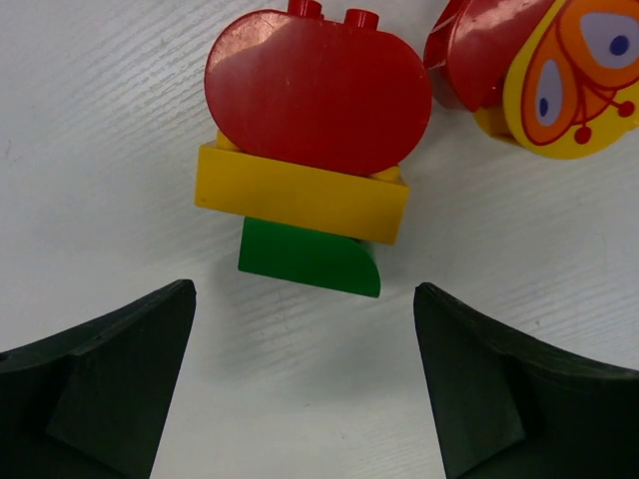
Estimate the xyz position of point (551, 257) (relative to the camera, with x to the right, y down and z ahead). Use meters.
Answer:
(0.092, 0.005, 0.152)

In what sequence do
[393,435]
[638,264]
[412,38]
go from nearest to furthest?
[412,38] < [638,264] < [393,435]

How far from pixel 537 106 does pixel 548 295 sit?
0.284ft

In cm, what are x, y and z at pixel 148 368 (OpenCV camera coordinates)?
(-4.8, 3.5, 11.0)

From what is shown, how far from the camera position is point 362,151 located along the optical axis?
11.0 centimetres

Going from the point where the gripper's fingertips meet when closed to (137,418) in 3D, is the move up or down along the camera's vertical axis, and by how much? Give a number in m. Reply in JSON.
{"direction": "down", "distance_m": 0.030}

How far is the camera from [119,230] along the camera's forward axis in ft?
0.518

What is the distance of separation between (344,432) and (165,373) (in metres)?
0.106

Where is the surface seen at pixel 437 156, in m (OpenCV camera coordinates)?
(0.044, -0.032, 0.140)

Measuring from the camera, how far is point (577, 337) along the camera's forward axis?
0.538 feet

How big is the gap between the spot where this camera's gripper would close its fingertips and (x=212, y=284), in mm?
41

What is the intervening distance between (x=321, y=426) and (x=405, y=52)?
16.7 cm

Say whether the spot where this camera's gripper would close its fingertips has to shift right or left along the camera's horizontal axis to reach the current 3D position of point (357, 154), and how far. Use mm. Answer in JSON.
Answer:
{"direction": "right", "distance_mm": 17}

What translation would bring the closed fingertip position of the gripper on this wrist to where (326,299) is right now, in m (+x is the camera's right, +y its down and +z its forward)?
(0.010, 0.006, 0.015)

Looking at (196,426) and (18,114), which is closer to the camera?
(18,114)

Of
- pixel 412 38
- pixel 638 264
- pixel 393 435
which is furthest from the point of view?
pixel 393 435

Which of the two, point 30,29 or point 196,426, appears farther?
point 196,426

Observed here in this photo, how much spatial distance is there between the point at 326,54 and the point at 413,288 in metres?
0.097

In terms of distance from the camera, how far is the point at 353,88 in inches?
4.11

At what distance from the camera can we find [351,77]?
10.3cm

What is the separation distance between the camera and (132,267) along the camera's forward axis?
0.164 m

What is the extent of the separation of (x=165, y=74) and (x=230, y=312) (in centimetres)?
9.7

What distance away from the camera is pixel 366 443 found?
19.3 cm

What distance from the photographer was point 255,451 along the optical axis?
0.199m

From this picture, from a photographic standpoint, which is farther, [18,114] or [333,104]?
[18,114]

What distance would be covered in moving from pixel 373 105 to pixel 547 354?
73 mm

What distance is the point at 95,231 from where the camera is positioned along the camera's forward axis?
159 mm
